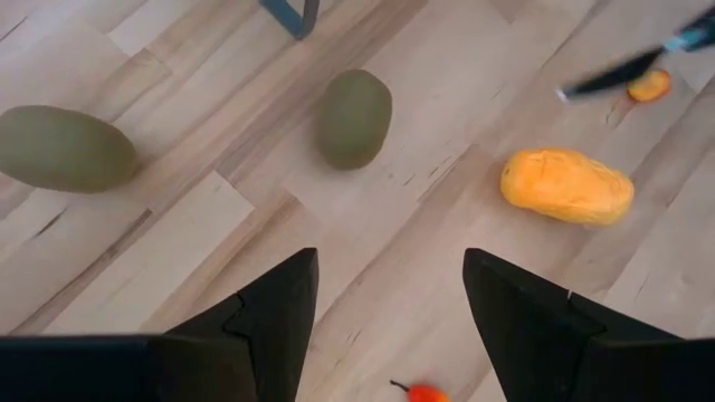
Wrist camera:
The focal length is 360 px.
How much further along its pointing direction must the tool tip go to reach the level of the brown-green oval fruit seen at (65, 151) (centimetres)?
Roughly 10.9 centimeters.
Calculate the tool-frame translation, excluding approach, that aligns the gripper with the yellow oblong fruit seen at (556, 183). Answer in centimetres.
Right 13.5 centimeters / down 2.2 centimeters.
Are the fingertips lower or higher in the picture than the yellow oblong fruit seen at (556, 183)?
Lower.
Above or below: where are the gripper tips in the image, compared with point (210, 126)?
Below.
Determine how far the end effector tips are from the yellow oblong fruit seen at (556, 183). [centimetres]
Roughly 21.2 centimeters.
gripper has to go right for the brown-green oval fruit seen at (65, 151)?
No.
